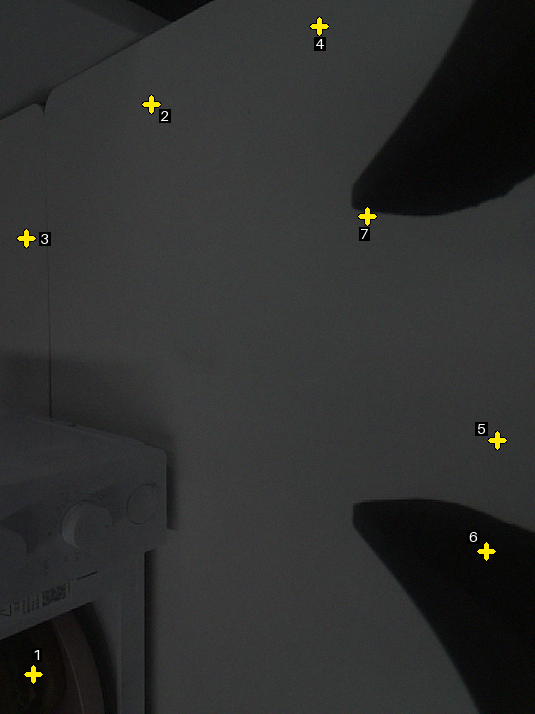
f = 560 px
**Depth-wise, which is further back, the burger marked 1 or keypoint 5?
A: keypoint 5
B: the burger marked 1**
B: the burger marked 1

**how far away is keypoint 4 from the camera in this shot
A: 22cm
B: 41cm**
B: 41cm

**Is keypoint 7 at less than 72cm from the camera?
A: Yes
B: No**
A: Yes

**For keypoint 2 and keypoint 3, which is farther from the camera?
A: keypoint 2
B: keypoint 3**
B: keypoint 3

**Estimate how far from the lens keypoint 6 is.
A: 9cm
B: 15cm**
A: 9cm

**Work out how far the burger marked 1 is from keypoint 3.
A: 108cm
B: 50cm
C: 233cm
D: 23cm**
B: 50cm

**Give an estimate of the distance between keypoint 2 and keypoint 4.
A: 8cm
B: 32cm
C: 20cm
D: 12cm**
C: 20cm

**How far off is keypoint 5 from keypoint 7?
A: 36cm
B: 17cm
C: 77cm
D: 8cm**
B: 17cm

